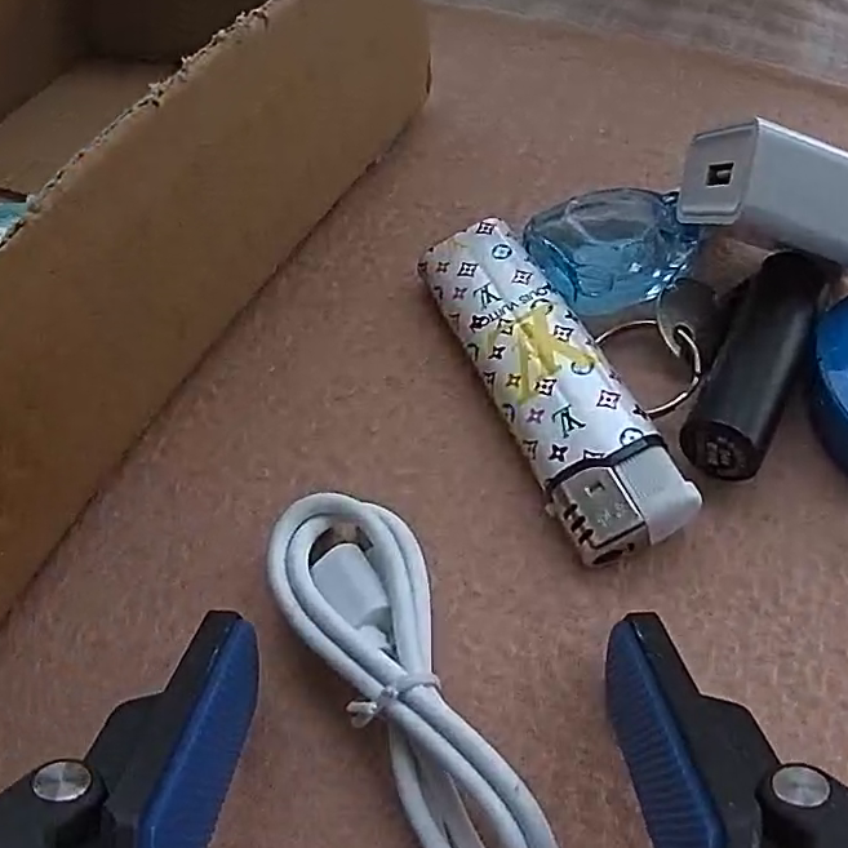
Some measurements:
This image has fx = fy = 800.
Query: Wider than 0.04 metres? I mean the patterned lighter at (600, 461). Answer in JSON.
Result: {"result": false}
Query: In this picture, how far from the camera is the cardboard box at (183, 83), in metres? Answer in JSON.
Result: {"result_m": 0.128}
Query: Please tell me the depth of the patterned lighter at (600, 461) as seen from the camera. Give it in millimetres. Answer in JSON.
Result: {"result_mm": 138}
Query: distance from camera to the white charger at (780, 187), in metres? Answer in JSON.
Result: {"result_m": 0.138}
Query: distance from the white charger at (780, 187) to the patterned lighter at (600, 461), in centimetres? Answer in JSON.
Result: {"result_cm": 6.4}
